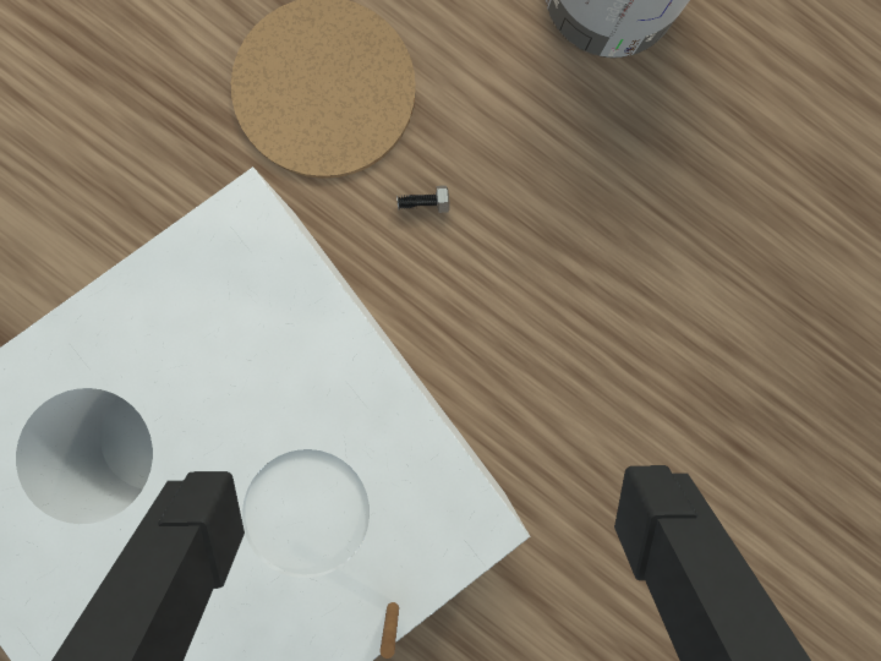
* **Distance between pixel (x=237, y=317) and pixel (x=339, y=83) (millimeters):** 149
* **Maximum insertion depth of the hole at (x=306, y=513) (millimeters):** 3
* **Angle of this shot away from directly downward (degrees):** 3
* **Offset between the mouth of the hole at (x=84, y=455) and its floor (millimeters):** 54
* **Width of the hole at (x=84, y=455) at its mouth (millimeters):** 52
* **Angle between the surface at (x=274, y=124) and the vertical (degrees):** 90
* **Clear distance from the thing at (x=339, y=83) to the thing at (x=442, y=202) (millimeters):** 23
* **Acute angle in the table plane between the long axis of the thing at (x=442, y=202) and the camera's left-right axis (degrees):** 5
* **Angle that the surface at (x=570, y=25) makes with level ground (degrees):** 90
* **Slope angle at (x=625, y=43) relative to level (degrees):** 90
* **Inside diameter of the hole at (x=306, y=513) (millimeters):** 50
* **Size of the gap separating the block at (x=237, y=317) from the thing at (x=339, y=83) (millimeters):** 21
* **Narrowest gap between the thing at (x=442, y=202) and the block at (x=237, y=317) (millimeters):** 44
